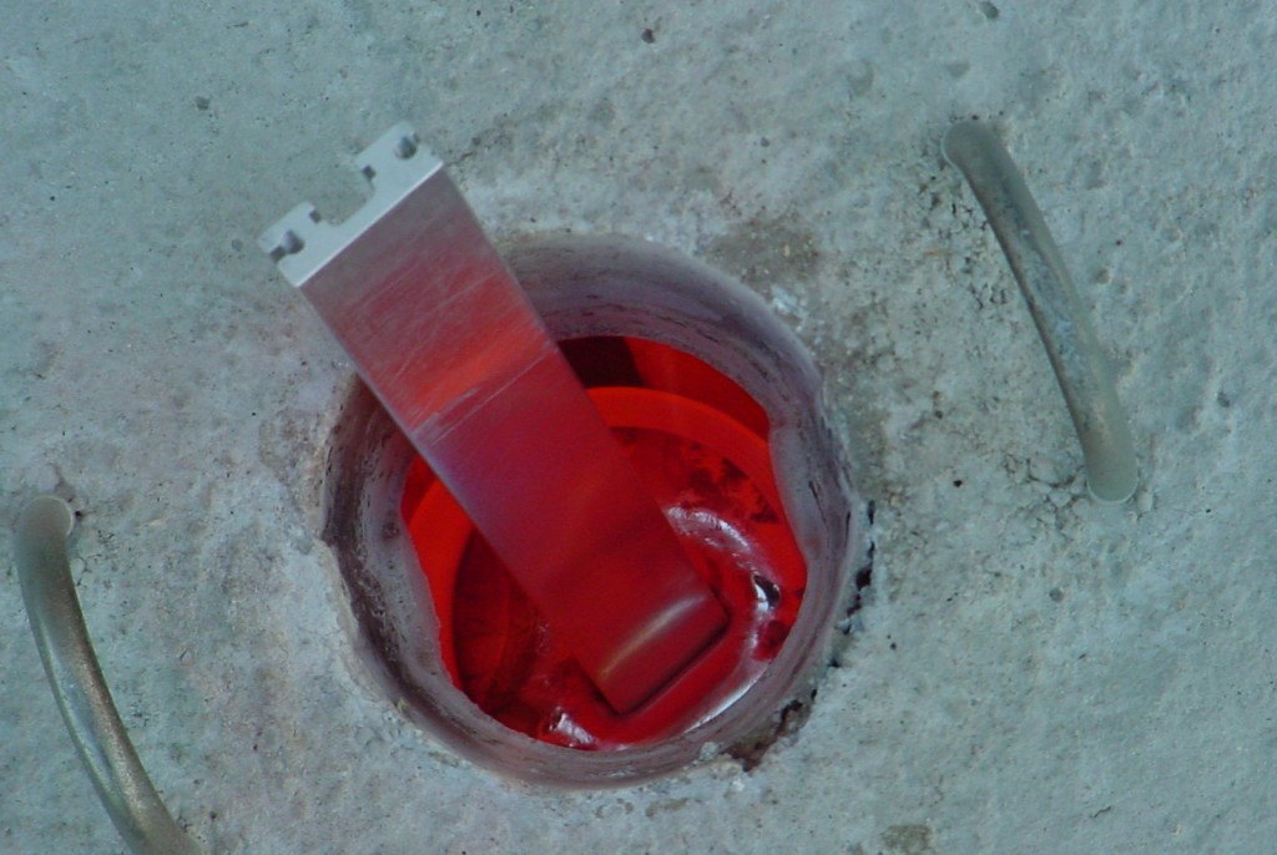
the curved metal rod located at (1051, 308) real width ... 0.4 in.
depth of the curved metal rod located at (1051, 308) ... 15.4 in.
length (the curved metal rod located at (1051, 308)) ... 3.7 in.
